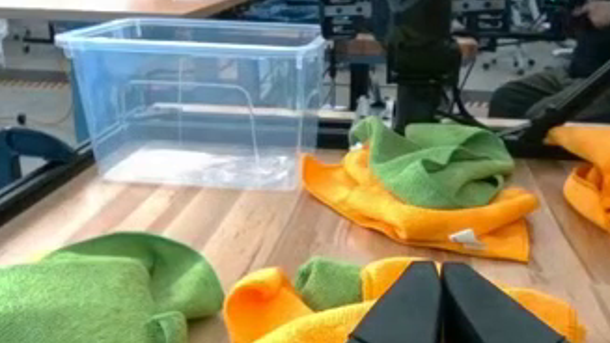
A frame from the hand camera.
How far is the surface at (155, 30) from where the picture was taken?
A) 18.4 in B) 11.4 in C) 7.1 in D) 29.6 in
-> D) 29.6 in
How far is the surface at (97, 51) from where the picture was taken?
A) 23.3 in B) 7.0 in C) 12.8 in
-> A) 23.3 in
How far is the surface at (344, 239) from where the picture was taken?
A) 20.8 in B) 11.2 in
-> A) 20.8 in
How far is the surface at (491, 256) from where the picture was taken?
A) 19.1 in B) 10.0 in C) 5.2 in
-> A) 19.1 in
